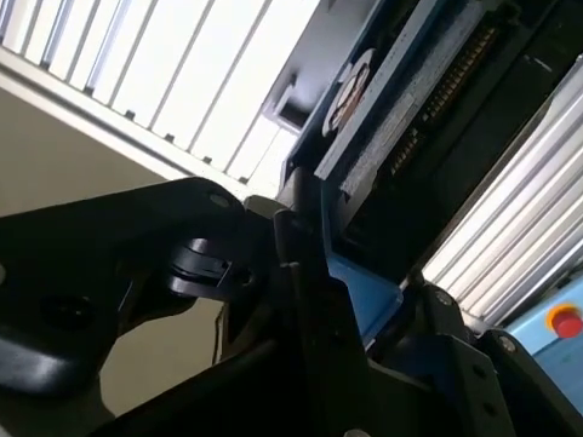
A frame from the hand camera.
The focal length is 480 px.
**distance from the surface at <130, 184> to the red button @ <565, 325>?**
1.180m

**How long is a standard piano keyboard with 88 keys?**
A standard 88-key piano keyboard is about 1.2 metres long.

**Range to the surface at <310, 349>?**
0.076m

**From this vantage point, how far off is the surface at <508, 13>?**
0.112m

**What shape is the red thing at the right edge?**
Round

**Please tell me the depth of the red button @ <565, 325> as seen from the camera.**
0.468m

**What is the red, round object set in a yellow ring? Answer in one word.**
Button

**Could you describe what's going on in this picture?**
A black mechanical gripper fills the lower part of a tilted view, with its jaws close to a dark piece of equipment that has a blue part and a long slotted strip. Bright, white striped panels are behind it at the upper left and on the right. A blue surface with a red button is at the right edge.

